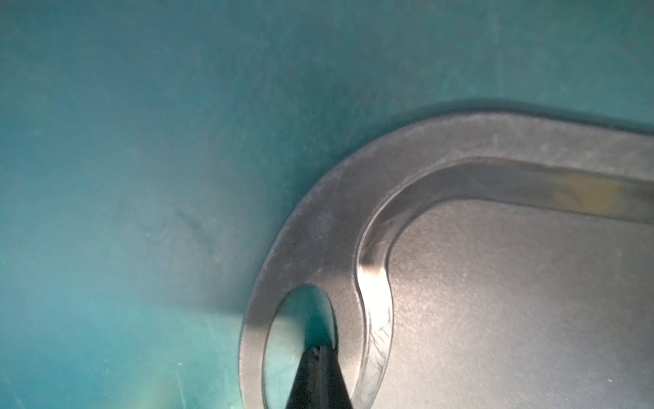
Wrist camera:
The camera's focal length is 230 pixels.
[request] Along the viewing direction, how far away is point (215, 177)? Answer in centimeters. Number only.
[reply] 6.7
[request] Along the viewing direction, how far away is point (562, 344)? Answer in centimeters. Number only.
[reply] 9.3
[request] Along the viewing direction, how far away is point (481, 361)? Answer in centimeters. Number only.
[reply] 9.7
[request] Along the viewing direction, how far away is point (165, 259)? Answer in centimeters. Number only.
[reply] 7.8
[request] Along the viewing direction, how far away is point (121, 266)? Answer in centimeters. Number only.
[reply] 7.9
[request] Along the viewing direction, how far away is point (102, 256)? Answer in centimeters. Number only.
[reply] 7.8
